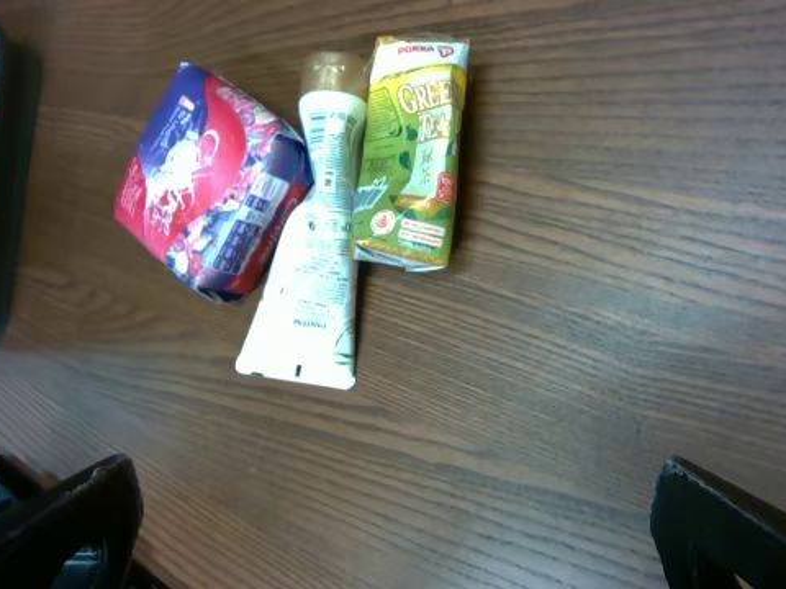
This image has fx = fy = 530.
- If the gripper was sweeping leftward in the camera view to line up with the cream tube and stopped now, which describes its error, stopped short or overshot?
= stopped short
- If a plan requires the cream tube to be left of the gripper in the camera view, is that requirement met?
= yes
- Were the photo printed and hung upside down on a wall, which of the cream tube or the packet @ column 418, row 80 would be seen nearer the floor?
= the packet
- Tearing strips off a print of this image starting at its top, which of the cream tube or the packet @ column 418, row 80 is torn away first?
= the packet
